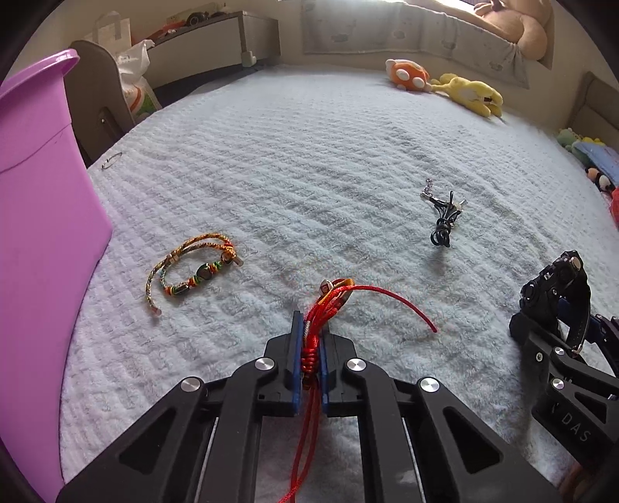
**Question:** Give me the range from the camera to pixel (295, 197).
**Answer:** ~7.4 inches

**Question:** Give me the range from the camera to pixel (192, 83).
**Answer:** ~24.8 inches

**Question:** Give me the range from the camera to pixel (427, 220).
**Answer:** ~6.7 inches

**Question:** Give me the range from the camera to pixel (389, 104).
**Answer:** ~14.7 inches

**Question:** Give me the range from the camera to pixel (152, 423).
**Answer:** ~1.7 inches

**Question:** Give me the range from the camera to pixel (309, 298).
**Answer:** ~5.2 inches

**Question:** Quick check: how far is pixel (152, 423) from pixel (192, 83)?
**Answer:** ~39.4 inches

